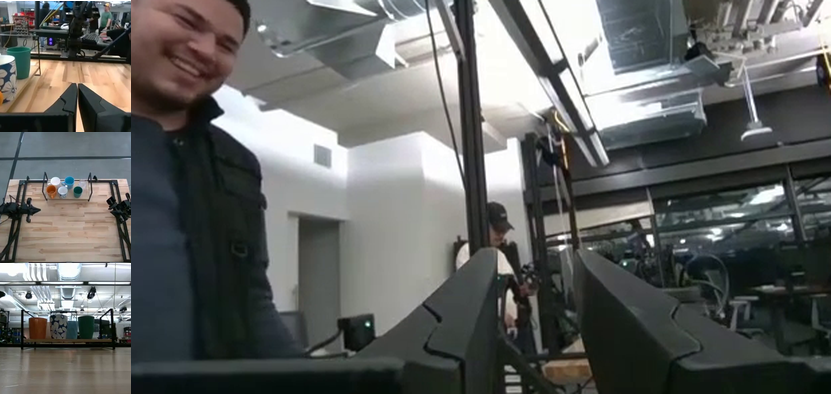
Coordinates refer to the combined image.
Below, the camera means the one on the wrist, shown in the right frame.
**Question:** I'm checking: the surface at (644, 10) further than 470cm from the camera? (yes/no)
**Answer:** No.

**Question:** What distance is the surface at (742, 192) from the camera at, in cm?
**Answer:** 443cm.

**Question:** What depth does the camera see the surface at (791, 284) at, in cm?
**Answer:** 395cm.

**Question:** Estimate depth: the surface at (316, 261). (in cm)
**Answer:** 497cm.

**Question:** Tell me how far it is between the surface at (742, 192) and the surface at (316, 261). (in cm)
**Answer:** 468cm.

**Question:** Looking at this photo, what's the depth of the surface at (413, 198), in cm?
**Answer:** 484cm.

